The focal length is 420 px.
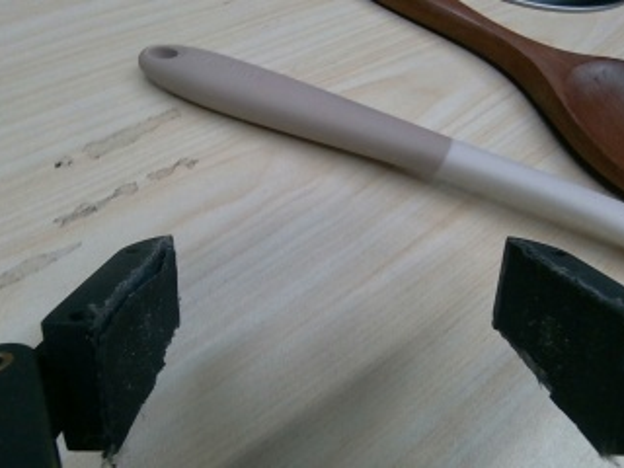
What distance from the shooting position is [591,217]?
0.479 ft

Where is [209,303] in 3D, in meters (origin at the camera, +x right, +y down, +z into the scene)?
(-0.032, 0.021, 0.129)

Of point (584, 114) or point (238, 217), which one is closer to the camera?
point (238, 217)

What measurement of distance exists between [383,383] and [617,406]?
0.209 ft

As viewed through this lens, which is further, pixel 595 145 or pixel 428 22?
pixel 428 22

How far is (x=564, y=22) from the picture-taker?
22.9cm

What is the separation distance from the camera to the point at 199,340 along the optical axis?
123mm

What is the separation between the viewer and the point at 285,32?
202mm

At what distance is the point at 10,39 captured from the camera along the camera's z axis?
0.599 ft

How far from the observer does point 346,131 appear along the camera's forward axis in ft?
0.51

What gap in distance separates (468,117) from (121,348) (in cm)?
16.5

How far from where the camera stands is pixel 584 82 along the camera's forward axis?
17.9 centimetres

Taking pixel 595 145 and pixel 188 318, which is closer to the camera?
pixel 188 318

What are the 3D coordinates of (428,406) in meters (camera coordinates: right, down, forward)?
(0.033, 0.049, 0.120)

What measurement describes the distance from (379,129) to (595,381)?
0.347 feet

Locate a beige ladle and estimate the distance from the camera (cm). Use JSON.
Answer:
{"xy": [326, 112], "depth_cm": 15.6}

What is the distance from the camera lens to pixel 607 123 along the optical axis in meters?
0.17

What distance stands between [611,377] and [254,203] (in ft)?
0.36
